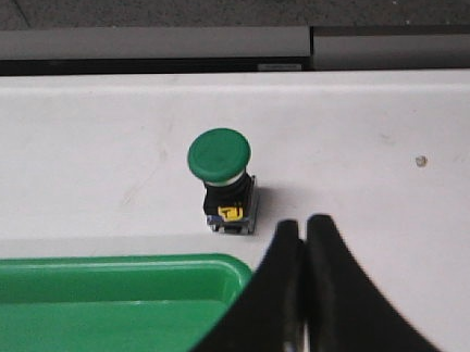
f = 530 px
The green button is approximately 4 centimeters in width.
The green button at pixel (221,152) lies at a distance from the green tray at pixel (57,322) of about 15 centimeters.
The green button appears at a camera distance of 32 centimeters.
